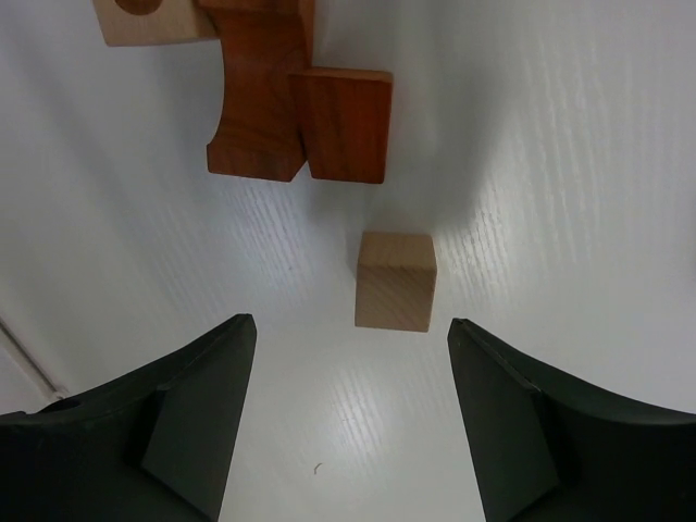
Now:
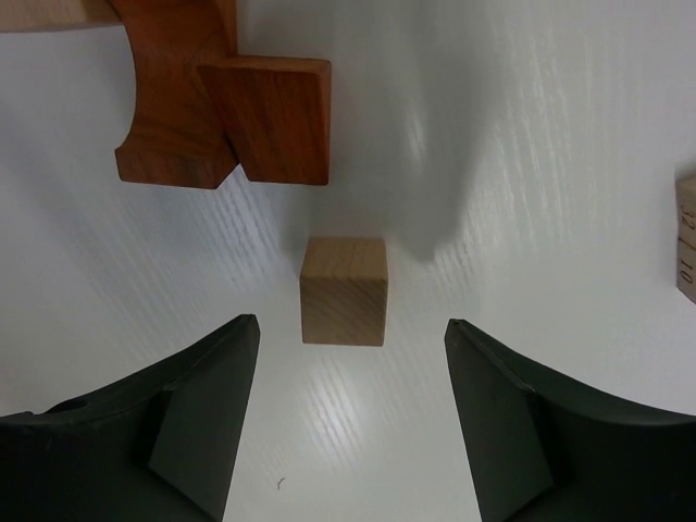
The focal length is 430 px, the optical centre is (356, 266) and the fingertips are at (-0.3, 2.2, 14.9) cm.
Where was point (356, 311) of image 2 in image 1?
[406, 298]
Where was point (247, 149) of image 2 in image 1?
[316, 149]
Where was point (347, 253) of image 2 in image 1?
[398, 246]
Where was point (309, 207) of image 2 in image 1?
[363, 204]
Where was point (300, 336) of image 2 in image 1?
[353, 320]
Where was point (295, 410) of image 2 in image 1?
[336, 396]
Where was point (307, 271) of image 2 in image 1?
[363, 260]
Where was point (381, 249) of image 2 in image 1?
[429, 243]
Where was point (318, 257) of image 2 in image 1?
[372, 248]
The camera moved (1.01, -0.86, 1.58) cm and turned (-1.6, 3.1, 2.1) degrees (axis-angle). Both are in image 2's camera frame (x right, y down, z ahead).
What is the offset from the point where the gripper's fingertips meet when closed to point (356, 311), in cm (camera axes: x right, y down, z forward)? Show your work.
In image 1: (406, 298)
Lens distortion: small
With the camera's turn undone = (406, 298) rotated by (1.6, -3.1, -2.1) degrees = (383, 284)
Shift in x = 383 - 356 = 27 px
Pixels from centre = 383 - 356 = 27 px
Depth = (focal length · move right - pixels from centre · move ahead) / shift = (430 · 1.01 - 27 · 1.58) / 27 = (434.3 - 42.66) / 27 = 391.64 / 27 = 14.5 cm
Right of the camera = (x - centre x) · depth / focal length = (356 - 356) · 14.5 / 430 = 0.0 cm
Down from the camera = (y - centre y) · depth / focal length = (311 - 266) · 14.5 / 430 = 1.5 cm
Offset = (right, down, depth) - fingertips = (0.0, 1.5, 14.5) - (-0.3, 2.2, 14.9) = (0.3, -0.7, -0.4) cm
Between the fingers? yes
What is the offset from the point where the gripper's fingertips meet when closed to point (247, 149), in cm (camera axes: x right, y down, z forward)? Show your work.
In image 1: (316, 149)
Lens distortion: small
With the camera's turn undone = (316, 149) rotated by (1.6, -3.1, -2.1) degrees = (287, 137)
Shift in x = 287 - 247 = 40 px
Pixels from centre = 287 - 356 = -69 px
Depth = (focal length · move right - pixels from centre · move ahead) / shift = (430 · 1.01 - (-69) · 1.58) / 40 = (434.3 - (-109.02)) / 40 = 543.32 / 40 = 13.6 cm
Right of the camera = (x - centre x) · depth / focal length = (247 - 356) · 13.6 / 430 = -3.4 cm
Down from the camera = (y - centre y) · depth / focal length = (149 - 266) · 13.6 / 430 = -3.7 cm
Offset = (right, down, depth) - fingertips = (-3.4, -3.7, 13.6) - (-0.3, 2.2, 14.9) = (-3.1, -5.9, -1.3) cm
Between the fingers? no
